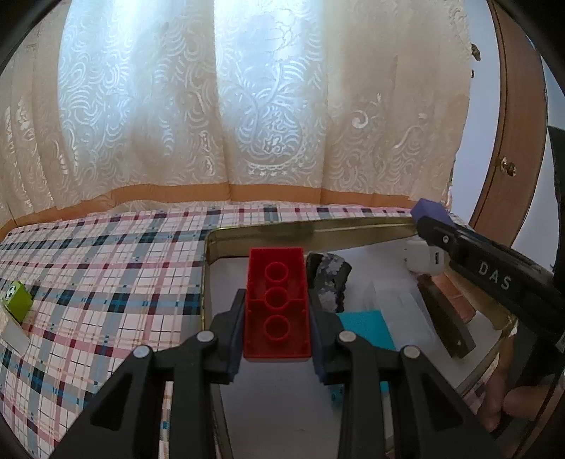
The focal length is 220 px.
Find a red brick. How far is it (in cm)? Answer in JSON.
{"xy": [276, 304], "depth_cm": 11.1}
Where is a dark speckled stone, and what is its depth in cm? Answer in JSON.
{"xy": [328, 282], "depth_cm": 16.7}
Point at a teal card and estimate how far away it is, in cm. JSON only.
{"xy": [367, 328], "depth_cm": 12.9}
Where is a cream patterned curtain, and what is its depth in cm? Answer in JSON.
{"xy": [247, 106], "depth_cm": 24.5}
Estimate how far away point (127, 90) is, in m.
0.21
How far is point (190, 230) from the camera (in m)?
0.27
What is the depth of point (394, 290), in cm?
17.1
